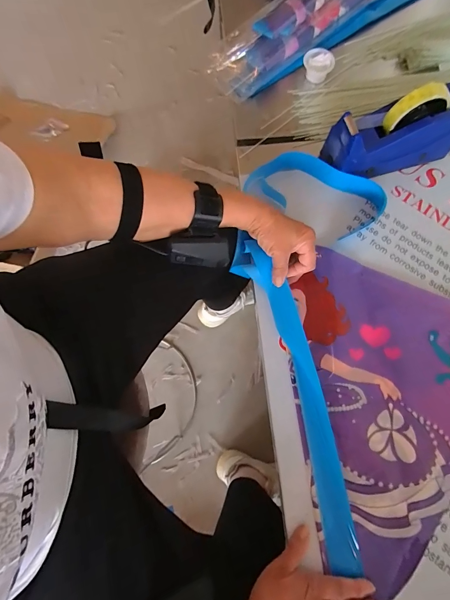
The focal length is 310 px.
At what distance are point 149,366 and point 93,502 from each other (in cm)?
52.4

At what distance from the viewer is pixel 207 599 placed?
33.3 centimetres

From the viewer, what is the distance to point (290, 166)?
48.7cm

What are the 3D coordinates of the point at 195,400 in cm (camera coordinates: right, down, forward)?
(-7.9, 27.6, 85.8)

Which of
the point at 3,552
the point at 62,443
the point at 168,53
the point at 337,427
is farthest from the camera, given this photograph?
the point at 168,53

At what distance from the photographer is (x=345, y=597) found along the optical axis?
359 mm

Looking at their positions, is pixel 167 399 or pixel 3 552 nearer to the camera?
pixel 3 552

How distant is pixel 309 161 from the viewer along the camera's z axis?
46.5cm

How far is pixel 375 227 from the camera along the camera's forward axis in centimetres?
47.6

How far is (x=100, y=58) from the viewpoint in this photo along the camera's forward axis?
113.1cm

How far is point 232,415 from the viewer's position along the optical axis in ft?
2.749

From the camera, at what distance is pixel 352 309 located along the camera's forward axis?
1.431ft

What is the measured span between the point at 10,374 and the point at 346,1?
0.765 meters

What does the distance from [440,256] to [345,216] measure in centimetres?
16.0

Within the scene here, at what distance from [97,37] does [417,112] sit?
1227mm

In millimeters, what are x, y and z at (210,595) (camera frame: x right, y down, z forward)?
(-15, 316, 337)

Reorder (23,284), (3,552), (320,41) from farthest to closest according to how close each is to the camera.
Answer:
(320,41) > (23,284) > (3,552)

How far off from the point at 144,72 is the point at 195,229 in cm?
110.0

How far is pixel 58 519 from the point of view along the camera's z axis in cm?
32.1

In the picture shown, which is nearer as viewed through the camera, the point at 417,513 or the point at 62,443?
the point at 62,443

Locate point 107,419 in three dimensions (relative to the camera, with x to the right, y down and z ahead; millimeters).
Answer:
(-133, 136, 362)

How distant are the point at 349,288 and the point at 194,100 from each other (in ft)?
3.173

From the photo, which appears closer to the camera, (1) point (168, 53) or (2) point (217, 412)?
(2) point (217, 412)
